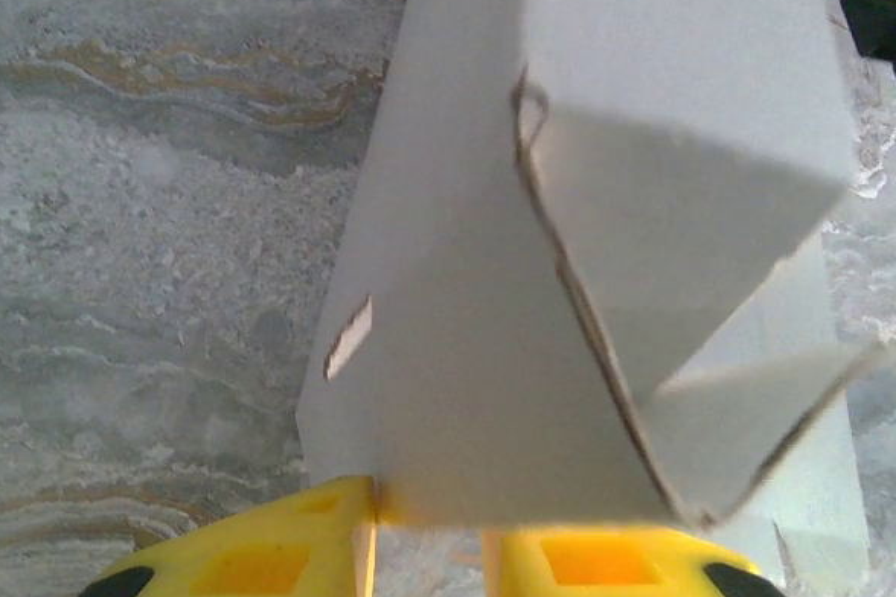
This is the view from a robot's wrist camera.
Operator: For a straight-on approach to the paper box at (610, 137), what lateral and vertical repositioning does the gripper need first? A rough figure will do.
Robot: Right: 0.01 m, up: 0.06 m.
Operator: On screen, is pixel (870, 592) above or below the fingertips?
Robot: Below.
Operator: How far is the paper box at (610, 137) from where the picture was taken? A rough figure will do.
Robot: 0.05 m.
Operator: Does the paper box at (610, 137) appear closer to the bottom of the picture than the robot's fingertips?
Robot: No.
